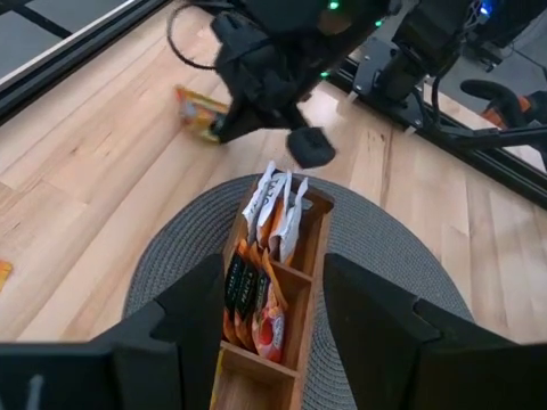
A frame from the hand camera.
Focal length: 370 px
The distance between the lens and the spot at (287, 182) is 31 centimeters.
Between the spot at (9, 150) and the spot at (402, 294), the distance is 35 centimeters.
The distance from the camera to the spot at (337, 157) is 49 centimeters.
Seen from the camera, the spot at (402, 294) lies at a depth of 8 centimeters.
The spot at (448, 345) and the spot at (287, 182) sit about 26 centimeters from each other.
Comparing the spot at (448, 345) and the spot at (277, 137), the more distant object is the spot at (277, 137).
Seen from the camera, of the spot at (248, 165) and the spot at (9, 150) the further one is the spot at (248, 165).
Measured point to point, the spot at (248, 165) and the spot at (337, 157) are 14 centimeters apart.
